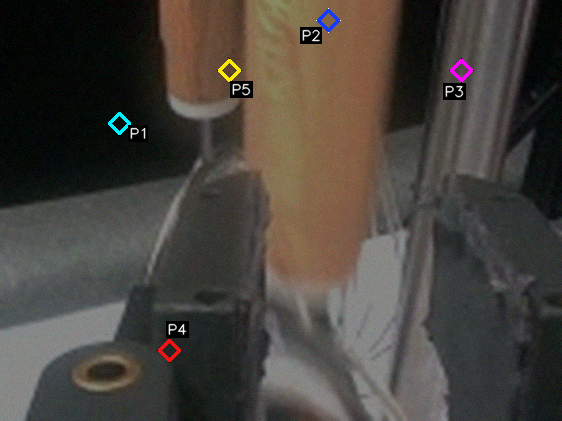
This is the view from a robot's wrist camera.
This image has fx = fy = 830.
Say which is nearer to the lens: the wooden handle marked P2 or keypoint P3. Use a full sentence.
Of the wooden handle marked P2 and keypoint P3, nearest the camera position is the wooden handle marked P2.
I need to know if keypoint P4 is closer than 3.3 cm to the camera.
No.
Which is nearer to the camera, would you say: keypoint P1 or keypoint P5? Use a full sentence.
Looking at keypoint P1 and keypoint P5, what sits nearer the lens is keypoint P5.
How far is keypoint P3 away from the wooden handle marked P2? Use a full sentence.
distance from keypoint P3 to the wooden handle marked P2 is roughly 7.6 cm
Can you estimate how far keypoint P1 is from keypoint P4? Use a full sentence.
The real-world distance between keypoint P4 and keypoint P1 is approximately 132.5 cm.
